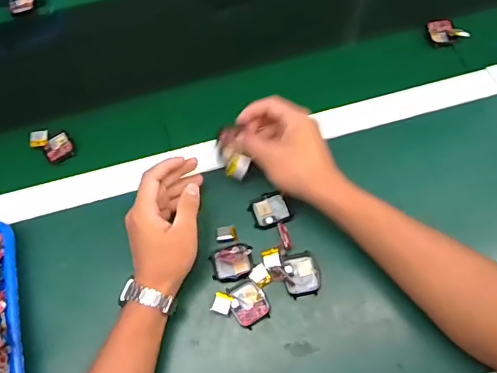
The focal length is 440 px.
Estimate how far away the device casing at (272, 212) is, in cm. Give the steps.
Edge pixels: (253, 217), (287, 203)
True size ≈ 4.2 cm
Apparent size = √((287 - 253)² + (217 - 203)²) = 37 px
Distance from the camera = focal length · true size / apparent size = 440 · 4.2 / 37 = 49.9 cm
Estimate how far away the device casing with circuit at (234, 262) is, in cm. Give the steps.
Edge pixels: (211, 262), (253, 262)
True size ≈ 4.7 cm
Apparent size = 253 - 211 = 42 px
Distance from the camera = focal length · true size / apparent size = 440 · 4.7 / 42 = 49.2 cm
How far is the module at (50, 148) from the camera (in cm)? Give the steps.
Edge pixels: (30, 146), (74, 147)
True size ≈ 5.8 cm
Apparent size = √((74 - 30)² + (147 - 146)²) = 44 px
Distance from the camera = focal length · true size / apparent size = 440 · 5.8 / 44 = 58.0 cm
